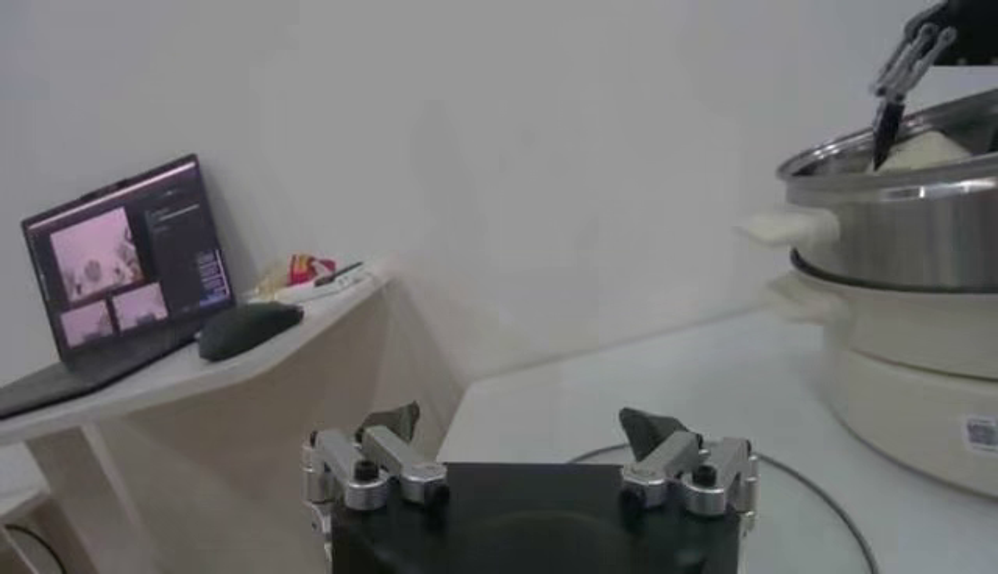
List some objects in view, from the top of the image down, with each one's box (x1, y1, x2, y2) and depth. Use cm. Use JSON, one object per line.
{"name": "white electric steamer pot", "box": [742, 90, 998, 496], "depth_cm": 31.4}
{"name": "laptop", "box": [0, 154, 234, 418], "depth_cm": 79.9}
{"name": "black computer mouse", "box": [198, 303, 304, 362], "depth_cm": 50.0}

